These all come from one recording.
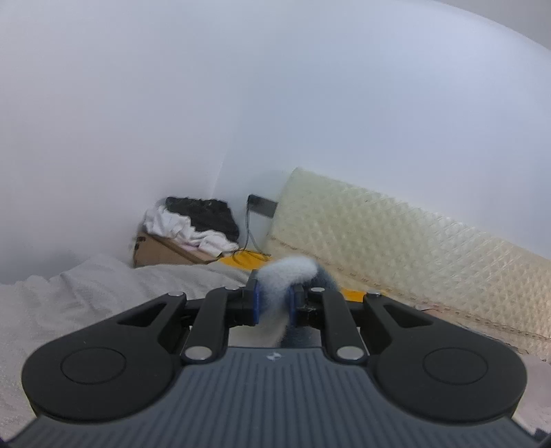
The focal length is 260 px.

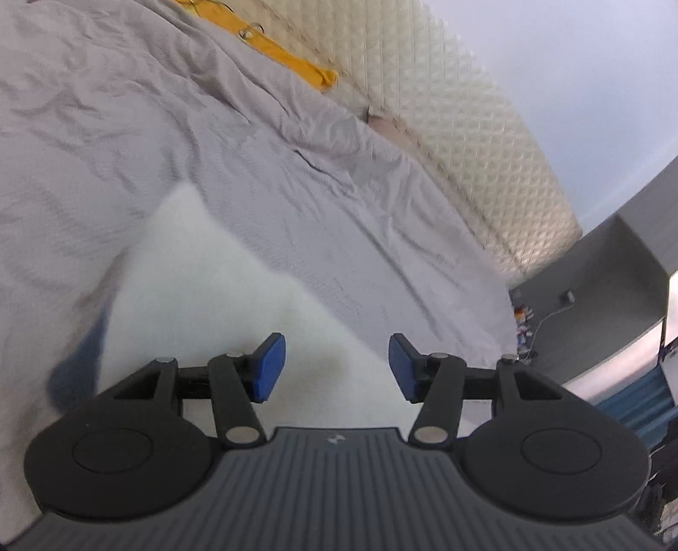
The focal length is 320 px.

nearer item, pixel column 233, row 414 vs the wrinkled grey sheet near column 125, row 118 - Pixel column 233, row 414
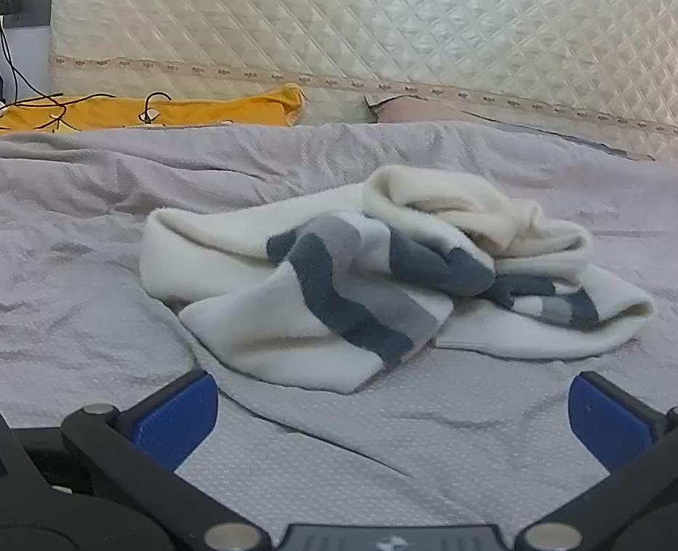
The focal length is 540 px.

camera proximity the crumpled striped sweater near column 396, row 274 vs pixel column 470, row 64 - The crumpled striped sweater near column 396, row 274
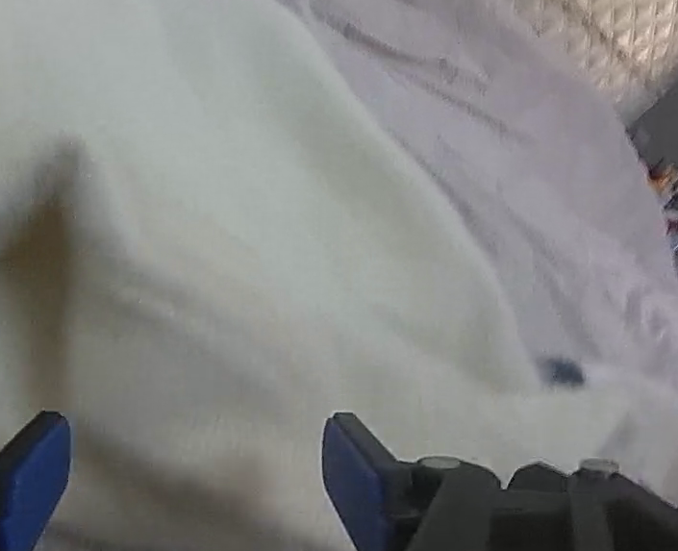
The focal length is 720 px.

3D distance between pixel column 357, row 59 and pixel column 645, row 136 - 103.5 cm
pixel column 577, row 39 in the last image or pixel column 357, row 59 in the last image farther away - Pixel column 577, row 39 in the last image
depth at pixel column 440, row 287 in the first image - 90.1 cm
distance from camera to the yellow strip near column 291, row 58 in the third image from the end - 74.9 cm
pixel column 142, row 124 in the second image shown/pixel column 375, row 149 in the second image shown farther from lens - Pixel column 375, row 149 in the second image shown
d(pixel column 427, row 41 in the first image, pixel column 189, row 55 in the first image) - 134.7 cm
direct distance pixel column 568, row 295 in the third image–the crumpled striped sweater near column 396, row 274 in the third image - 21.7 cm
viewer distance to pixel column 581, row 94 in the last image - 93.1 cm
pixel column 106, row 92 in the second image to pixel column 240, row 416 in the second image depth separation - 23.5 cm
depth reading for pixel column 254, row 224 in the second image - 41.2 cm
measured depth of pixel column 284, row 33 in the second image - 76.6 cm
